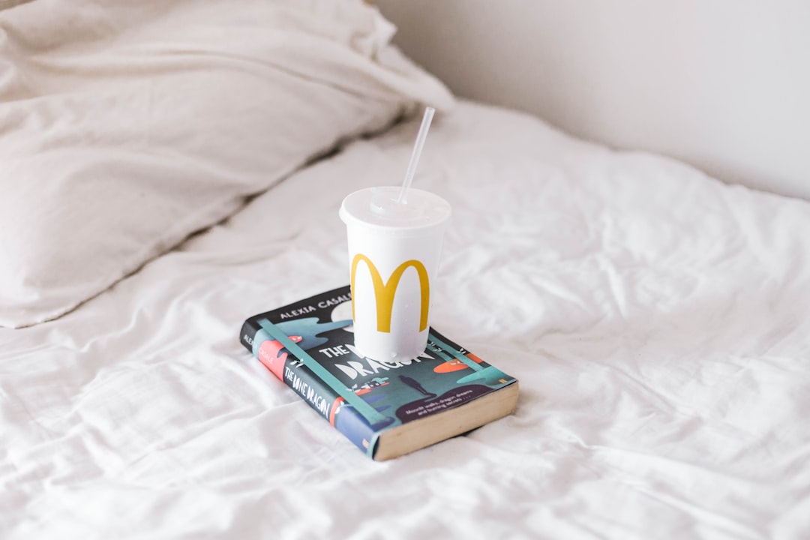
Along whichever side is longest, how long is the white plastic lid? Reply in plain English.
=> Looks like 8.8 cm.
How long is the mcdonald's cup at (392,268), measured along its longest visible side? Reply in plain English.
=> It comes to about 14.1 cm.
How far off is the book spine from whoever took this picture? Reply in plain English.
=> About 90.6 cm from the camera.
how long is the book at (376,385)
Reply in plain English.
=> Around 21.6 cm long.
Looking at the book at (376,385), how wide is it? Reply in plain English.
=> About 11.0 cm.
need width of the book spine
Reply in plain English.
=> 2.1 cm or so.
